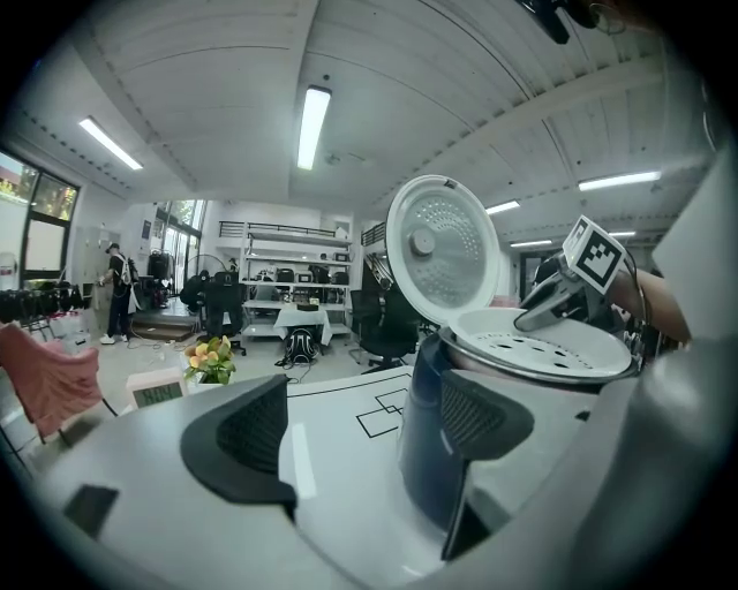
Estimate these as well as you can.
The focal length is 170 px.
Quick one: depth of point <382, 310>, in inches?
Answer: 93.9
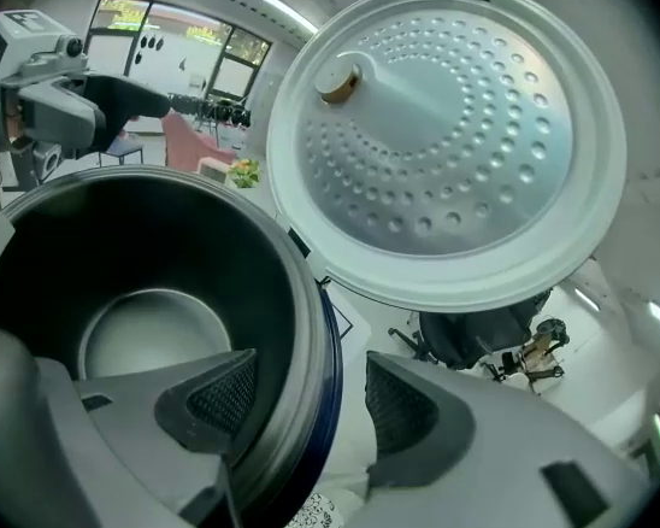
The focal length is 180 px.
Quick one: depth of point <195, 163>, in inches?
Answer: 50.4
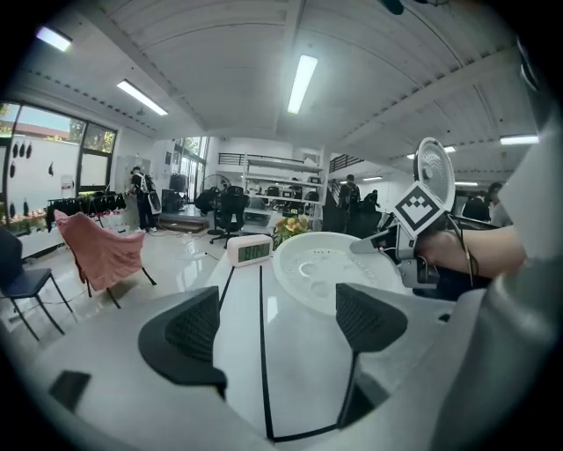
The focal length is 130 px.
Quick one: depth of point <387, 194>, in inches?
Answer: 194.5
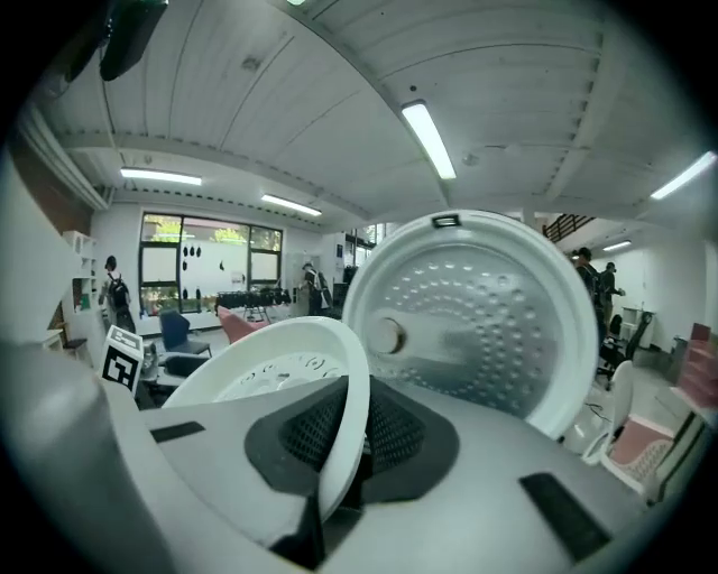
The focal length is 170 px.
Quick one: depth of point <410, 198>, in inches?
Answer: 122.5
